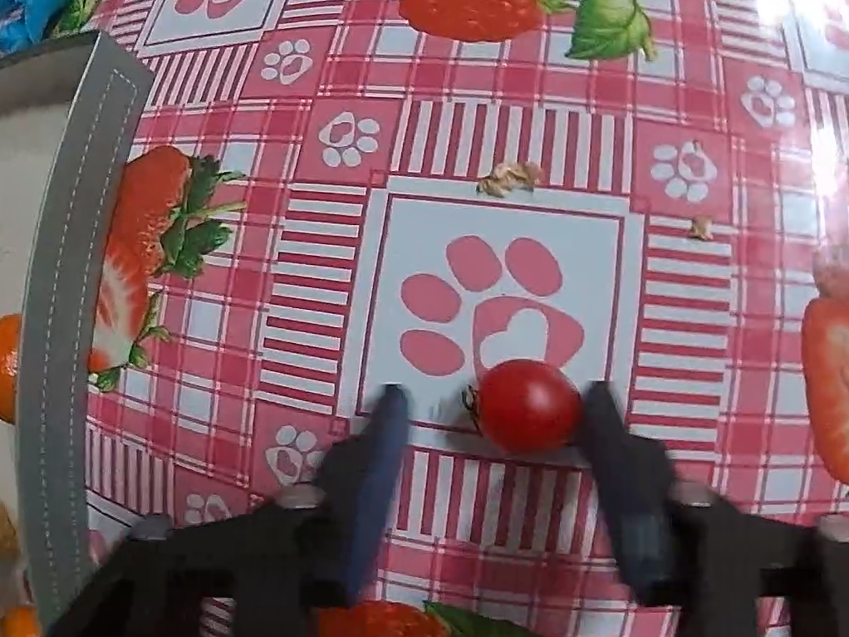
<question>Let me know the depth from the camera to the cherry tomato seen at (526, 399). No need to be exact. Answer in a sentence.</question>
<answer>The depth of the cherry tomato seen at (526, 399) is 0.11 m.</answer>
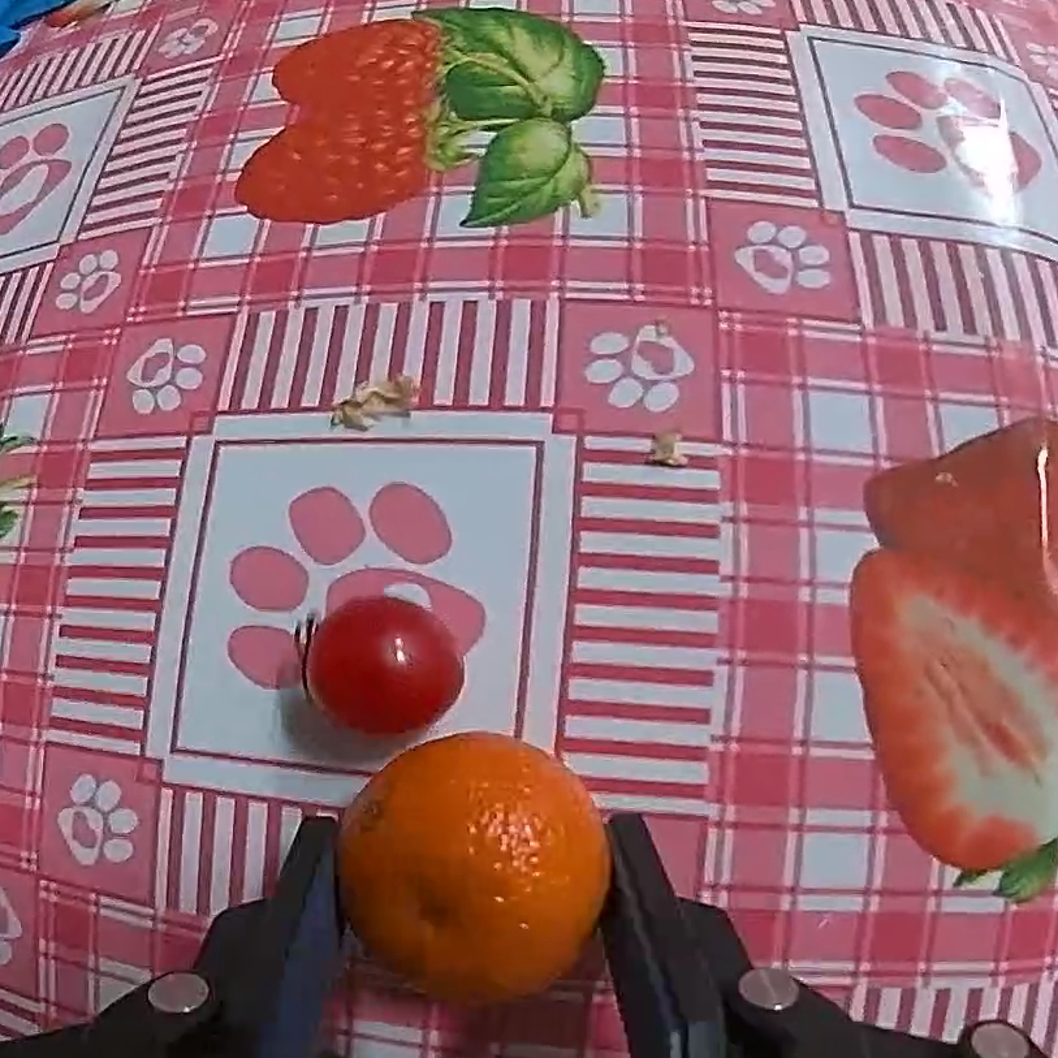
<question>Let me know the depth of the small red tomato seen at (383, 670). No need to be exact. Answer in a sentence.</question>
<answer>The depth of the small red tomato seen at (383, 670) is 0.12 m.</answer>
